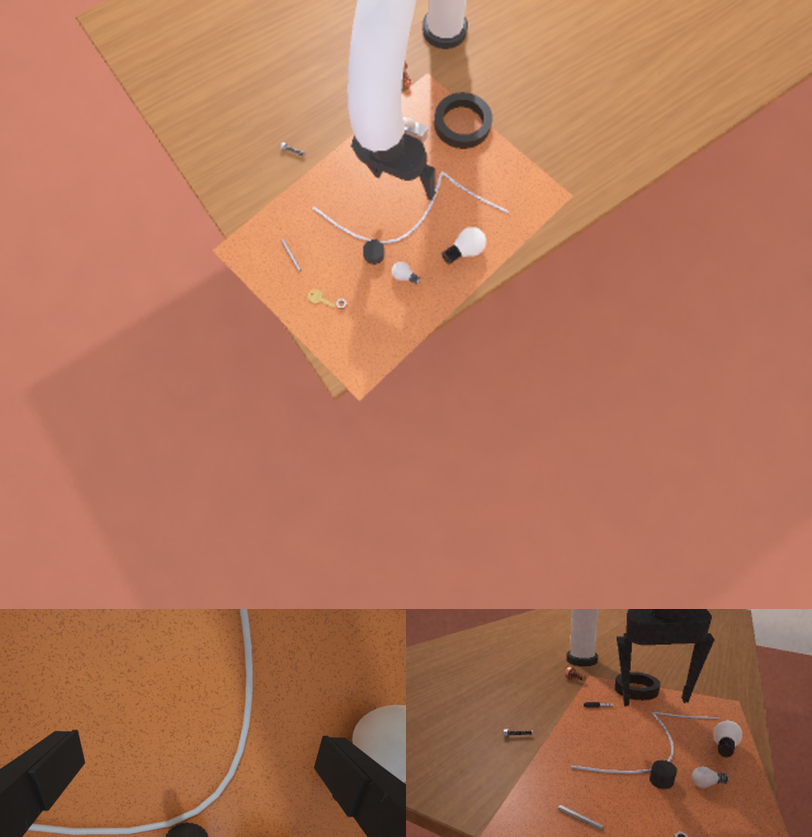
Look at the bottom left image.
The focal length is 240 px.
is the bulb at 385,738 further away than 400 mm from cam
No.
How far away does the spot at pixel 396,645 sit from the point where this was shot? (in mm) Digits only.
175
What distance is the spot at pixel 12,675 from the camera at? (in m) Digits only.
0.153
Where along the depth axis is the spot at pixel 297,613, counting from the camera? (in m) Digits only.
0.162
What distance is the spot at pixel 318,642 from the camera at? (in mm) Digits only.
168
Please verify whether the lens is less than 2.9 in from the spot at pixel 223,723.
No.
